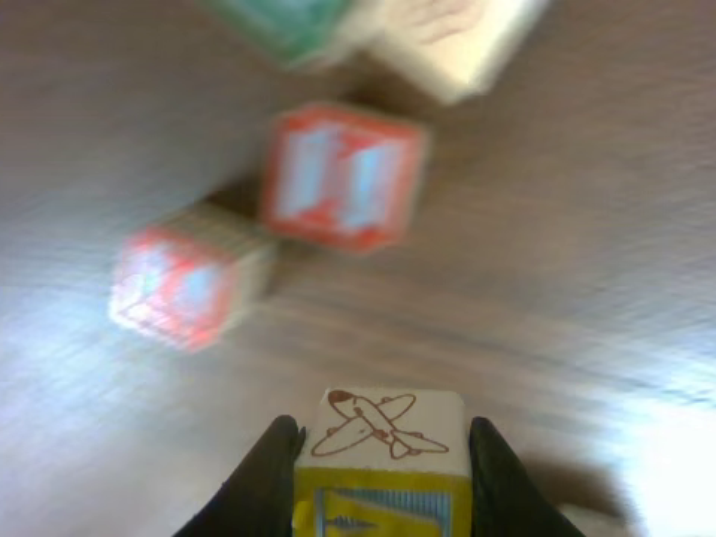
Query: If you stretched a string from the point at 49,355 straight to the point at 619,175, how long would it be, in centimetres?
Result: 21.7
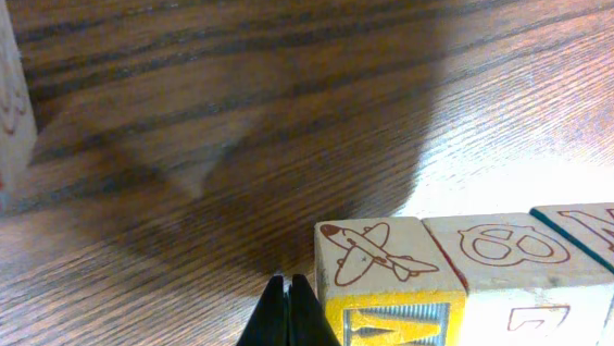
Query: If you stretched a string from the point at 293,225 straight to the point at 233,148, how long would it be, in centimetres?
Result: 3.0
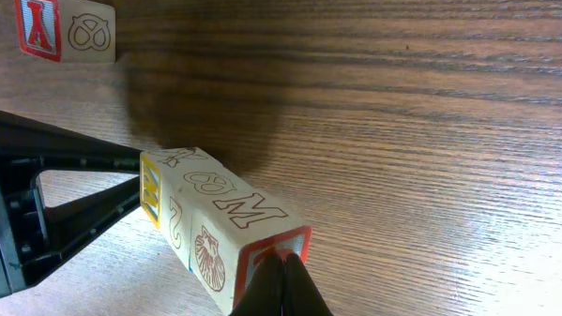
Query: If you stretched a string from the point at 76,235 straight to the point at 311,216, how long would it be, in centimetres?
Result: 11.0
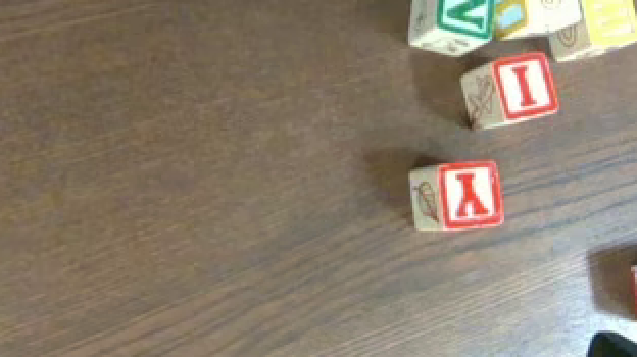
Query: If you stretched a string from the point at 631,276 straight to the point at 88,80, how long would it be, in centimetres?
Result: 29.7
